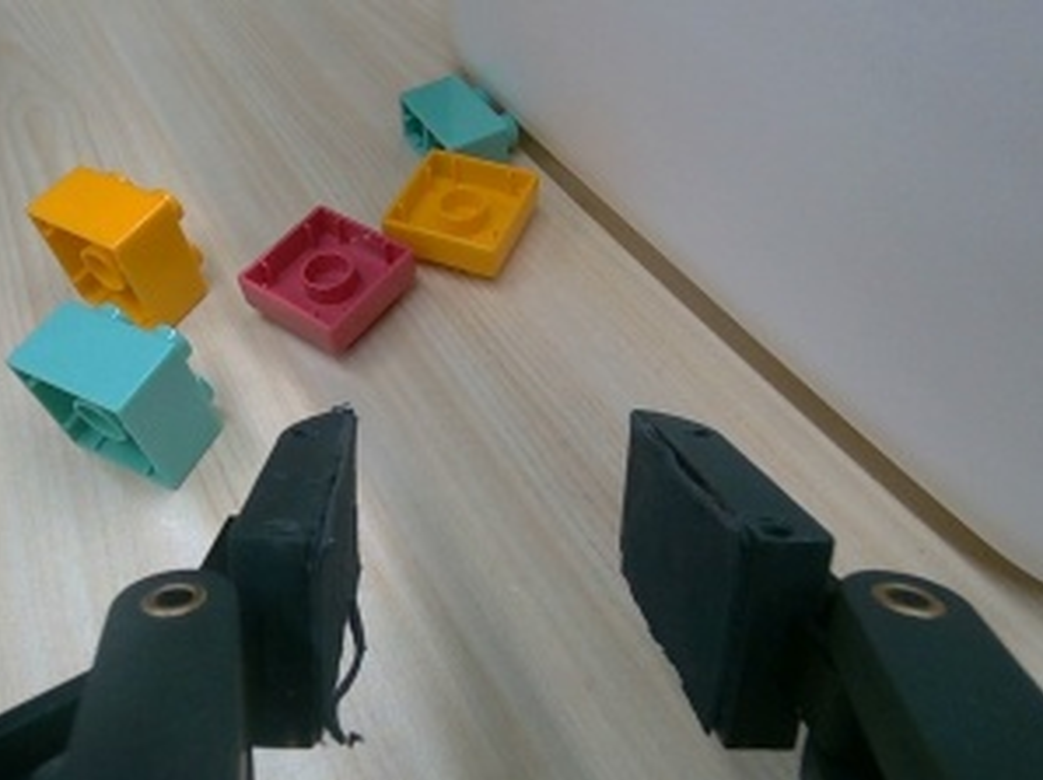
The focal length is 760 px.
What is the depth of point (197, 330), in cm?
19.7
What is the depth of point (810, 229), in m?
0.139
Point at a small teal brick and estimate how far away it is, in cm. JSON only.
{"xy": [110, 379], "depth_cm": 14.9}
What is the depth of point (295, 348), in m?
0.191
